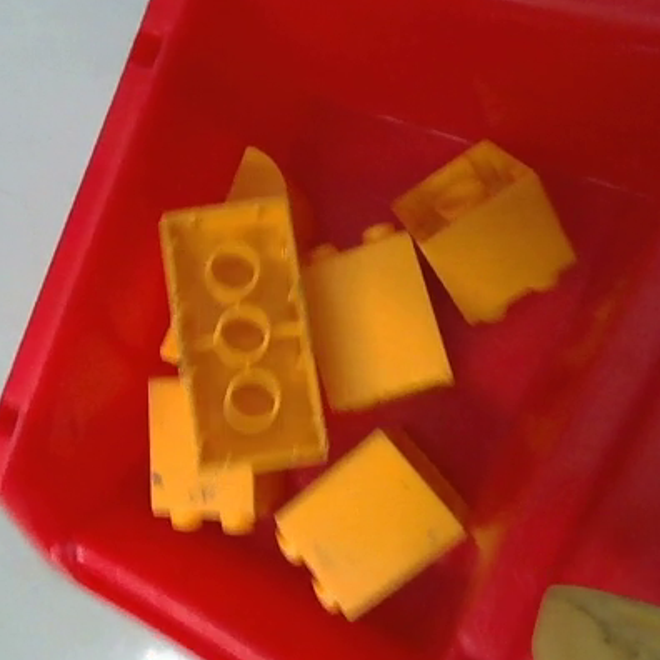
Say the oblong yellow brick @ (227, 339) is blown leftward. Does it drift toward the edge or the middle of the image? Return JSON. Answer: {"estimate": "the edge"}
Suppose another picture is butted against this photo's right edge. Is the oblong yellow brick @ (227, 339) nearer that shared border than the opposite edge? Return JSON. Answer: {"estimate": "no"}
